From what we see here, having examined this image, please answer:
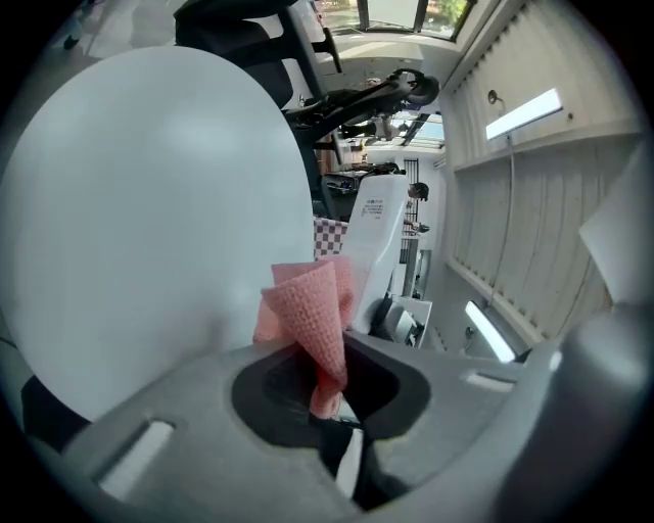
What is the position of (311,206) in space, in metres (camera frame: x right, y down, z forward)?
(-0.040, -0.144, 0.416)

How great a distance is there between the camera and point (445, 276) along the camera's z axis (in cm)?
282.4

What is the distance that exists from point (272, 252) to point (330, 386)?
0.694 ft

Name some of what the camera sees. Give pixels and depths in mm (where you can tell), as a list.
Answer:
- remote [373, 239]
- cloth [312, 313]: 80 mm

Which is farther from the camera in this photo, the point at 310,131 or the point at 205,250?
the point at 310,131

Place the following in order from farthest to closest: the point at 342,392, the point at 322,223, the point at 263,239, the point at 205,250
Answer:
the point at 322,223 > the point at 263,239 > the point at 205,250 > the point at 342,392

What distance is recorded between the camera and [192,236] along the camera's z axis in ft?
0.381

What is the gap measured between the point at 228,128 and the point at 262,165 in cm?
7.5

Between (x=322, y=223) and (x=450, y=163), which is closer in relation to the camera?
(x=322, y=223)

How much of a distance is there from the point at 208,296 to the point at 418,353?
18.2 cm

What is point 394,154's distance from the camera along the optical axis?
4633 mm

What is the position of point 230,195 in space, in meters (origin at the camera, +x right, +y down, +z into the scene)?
(-0.110, -0.073, 0.155)

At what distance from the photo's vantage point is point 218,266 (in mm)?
148

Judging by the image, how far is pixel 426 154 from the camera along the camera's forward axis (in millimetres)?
4195

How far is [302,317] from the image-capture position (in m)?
0.079

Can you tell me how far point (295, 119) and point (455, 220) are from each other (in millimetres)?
3257

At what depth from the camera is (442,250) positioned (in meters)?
2.750

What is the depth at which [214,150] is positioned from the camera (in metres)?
0.120
